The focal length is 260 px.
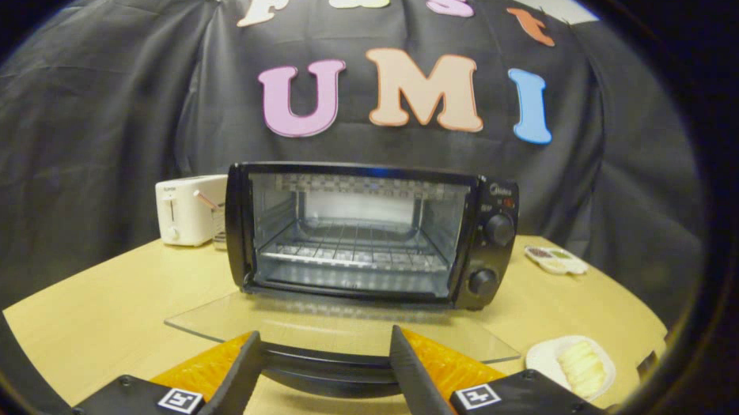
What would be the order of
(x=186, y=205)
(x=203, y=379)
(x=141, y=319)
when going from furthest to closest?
(x=186, y=205) → (x=141, y=319) → (x=203, y=379)

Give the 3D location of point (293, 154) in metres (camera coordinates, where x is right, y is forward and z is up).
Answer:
(-0.231, 0.766, 0.193)

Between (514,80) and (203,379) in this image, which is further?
(514,80)

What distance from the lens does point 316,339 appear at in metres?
0.243

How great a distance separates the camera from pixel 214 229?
1.637 feet

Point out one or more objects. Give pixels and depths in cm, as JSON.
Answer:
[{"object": "toaster oven", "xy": [372, 233], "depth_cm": 48.9}]

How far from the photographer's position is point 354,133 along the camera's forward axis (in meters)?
0.738

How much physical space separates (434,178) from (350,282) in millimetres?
180

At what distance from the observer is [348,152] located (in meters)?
0.753

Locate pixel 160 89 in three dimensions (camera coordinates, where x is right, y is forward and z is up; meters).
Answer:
(-0.704, 0.598, 0.523)

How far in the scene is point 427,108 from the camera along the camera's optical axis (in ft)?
2.315

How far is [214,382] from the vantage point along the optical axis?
63mm

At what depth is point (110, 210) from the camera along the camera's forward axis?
1.699 ft

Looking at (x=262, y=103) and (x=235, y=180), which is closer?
(x=235, y=180)

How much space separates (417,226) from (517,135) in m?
0.548

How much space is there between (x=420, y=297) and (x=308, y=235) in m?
0.247

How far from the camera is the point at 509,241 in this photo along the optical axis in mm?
275

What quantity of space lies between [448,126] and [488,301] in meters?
0.595
